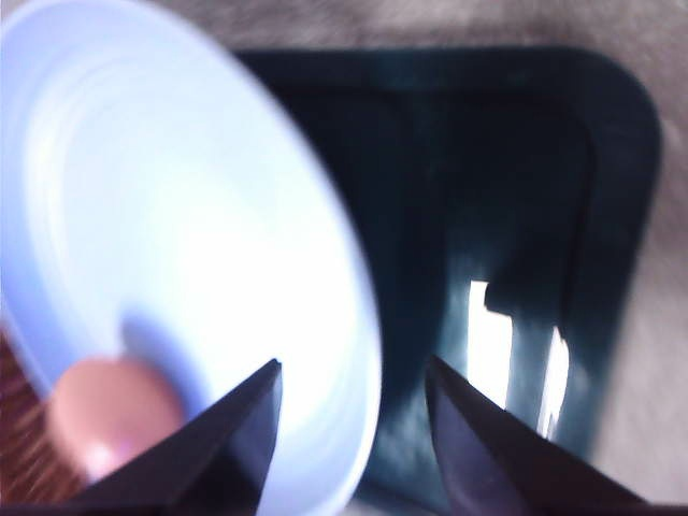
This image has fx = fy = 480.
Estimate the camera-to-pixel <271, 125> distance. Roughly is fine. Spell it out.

one hundred forty-six millimetres

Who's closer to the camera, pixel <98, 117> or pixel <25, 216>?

pixel <98, 117>

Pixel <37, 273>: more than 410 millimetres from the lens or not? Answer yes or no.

no

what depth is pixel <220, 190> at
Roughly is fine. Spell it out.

one hundred sixty-three millimetres

